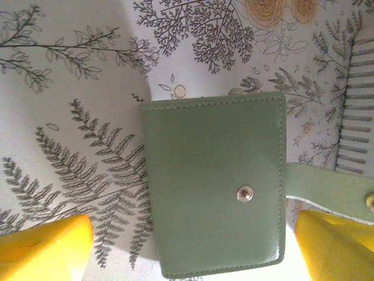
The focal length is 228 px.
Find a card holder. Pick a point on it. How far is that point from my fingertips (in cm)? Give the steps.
Where the fingertips would meet: at (193, 224), depth ≈ 9.4 cm
Card holder: at (213, 185), depth ≈ 12.0 cm
Forward = object depth − fingertip depth = 12.0 − 9.4 = 2.6 cm
Right of the fingertips ≈ 1.1 cm
Down from the fingertips ≈ -1.1 cm
Total distance = √(forward² + right² + down²) = √(2.6² + 1.1² + (-1.1)²) = 3.0 cm
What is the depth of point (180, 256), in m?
0.132
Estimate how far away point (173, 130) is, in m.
0.113
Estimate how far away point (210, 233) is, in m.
0.128
